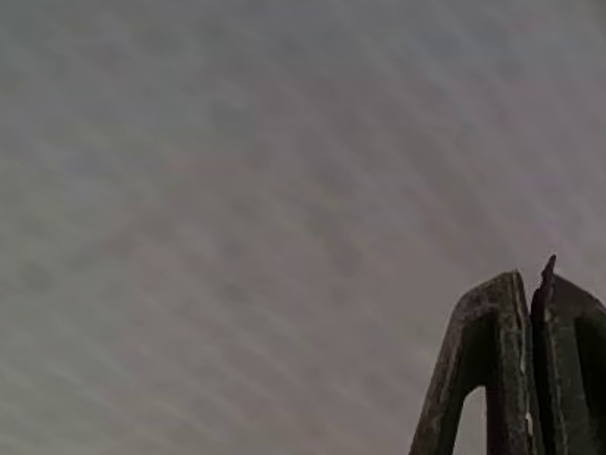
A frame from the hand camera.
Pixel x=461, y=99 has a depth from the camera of 17.2 centimetres.
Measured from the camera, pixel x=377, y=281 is 18.1 centimetres away.
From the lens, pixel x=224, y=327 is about 18.4 centimetres away.
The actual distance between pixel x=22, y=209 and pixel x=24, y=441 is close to 5.2 centimetres.
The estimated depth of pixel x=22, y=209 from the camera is 17.3 centimetres.
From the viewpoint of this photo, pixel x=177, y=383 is 18.9 centimetres away.
